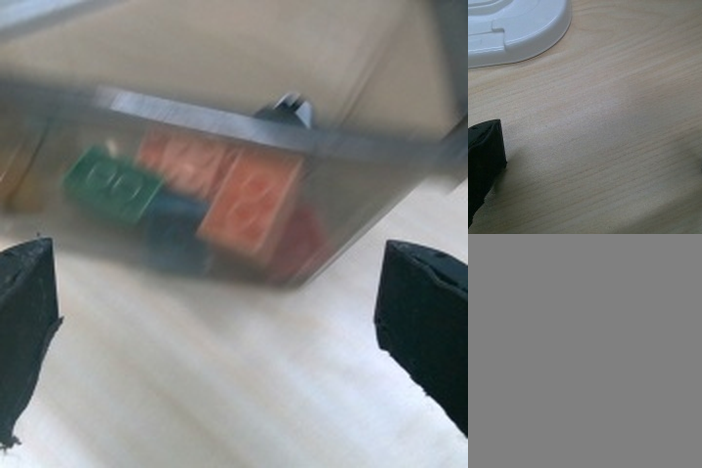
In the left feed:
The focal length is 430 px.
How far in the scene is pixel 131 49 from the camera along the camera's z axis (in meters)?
0.325

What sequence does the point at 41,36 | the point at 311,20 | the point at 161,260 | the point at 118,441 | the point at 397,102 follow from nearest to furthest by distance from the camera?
the point at 118,441 → the point at 397,102 → the point at 161,260 → the point at 41,36 → the point at 311,20

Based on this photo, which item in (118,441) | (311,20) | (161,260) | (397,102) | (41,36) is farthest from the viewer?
(311,20)

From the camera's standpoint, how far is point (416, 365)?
0.088m

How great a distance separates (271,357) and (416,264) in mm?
140

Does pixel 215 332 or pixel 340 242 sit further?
pixel 215 332

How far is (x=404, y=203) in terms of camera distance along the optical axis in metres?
0.282

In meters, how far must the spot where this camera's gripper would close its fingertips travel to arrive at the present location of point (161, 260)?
0.118

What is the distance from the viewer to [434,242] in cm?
26.9

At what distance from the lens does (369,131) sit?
117 millimetres

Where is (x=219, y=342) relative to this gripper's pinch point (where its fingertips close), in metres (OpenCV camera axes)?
(-0.002, 0.048, 0.102)

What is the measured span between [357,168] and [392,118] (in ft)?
0.332

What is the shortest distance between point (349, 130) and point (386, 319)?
0.050m

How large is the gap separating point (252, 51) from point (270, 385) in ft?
0.843

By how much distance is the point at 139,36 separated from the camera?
335 millimetres

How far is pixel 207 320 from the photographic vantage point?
0.722 ft

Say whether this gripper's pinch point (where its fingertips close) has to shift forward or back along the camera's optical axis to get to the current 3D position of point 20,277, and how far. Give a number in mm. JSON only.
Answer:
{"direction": "back", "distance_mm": 39}

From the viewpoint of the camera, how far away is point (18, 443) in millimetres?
175

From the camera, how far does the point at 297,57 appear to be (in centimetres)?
34.6

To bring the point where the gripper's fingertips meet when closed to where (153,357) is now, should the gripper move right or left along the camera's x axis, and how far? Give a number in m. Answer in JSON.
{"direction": "left", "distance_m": 0.034}

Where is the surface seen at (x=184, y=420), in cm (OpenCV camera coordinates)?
(-2.3, 8.6, 19.3)

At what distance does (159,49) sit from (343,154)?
0.264 meters

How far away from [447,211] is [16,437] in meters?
0.273

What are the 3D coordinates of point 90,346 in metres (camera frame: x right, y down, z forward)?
(-0.071, 0.056, 0.203)

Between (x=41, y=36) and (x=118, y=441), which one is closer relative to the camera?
(x=118, y=441)

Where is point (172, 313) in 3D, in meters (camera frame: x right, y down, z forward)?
(-0.032, 0.041, 0.219)

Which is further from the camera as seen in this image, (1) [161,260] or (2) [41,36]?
(2) [41,36]
